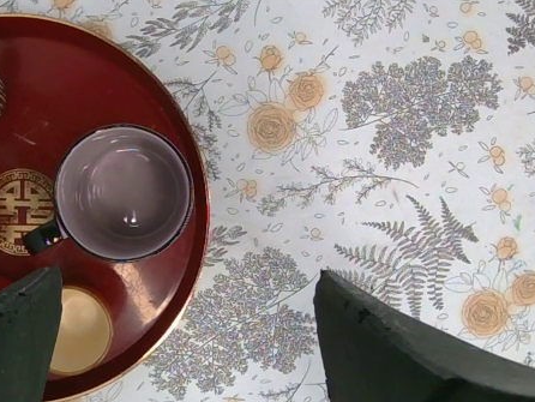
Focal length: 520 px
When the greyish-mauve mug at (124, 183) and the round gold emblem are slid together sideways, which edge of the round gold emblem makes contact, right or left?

right

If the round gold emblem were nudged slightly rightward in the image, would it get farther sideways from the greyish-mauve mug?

no

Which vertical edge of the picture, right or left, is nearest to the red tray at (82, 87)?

left

